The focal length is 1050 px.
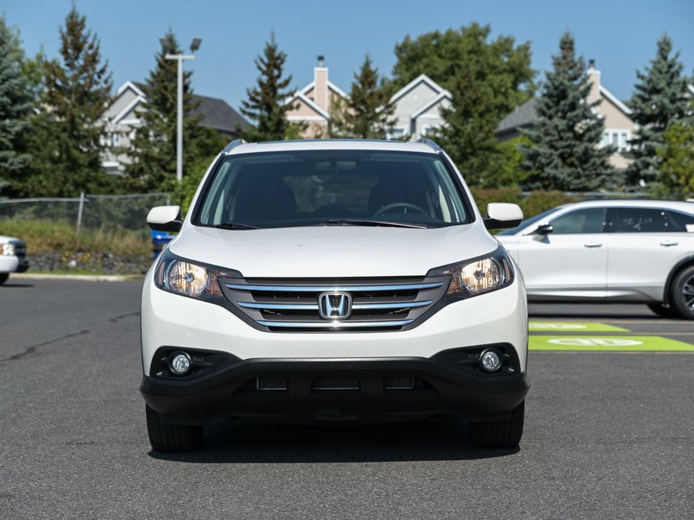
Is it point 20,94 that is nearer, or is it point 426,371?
point 426,371

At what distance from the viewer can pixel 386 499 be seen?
15.6ft

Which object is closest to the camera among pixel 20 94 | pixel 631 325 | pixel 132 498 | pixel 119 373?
pixel 132 498

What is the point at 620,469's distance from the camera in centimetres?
534

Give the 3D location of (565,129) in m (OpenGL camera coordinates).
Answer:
(11.27, 6.75, -54.41)

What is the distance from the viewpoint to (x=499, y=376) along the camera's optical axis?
525 cm

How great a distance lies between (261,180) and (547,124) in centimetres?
4962

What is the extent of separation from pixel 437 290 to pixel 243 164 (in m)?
2.14

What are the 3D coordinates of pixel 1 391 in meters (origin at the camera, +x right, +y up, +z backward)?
(-2.63, -1.01, -7.98)

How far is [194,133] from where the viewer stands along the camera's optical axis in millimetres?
58709

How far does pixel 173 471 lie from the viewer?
210 inches

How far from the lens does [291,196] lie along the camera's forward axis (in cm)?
648

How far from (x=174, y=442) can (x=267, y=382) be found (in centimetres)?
84

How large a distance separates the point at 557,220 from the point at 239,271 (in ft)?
34.0

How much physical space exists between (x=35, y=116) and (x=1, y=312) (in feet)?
126

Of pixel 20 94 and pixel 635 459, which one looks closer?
pixel 635 459

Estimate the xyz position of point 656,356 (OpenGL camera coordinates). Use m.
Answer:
(3.06, -0.95, -10.42)

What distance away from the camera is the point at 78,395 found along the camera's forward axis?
307 inches

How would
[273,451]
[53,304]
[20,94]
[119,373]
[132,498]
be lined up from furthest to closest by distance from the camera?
1. [20,94]
2. [53,304]
3. [119,373]
4. [273,451]
5. [132,498]

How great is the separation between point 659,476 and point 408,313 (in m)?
1.48

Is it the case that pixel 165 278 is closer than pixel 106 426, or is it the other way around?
pixel 165 278

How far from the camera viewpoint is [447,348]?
510 centimetres

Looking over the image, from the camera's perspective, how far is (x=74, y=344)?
11.4 m
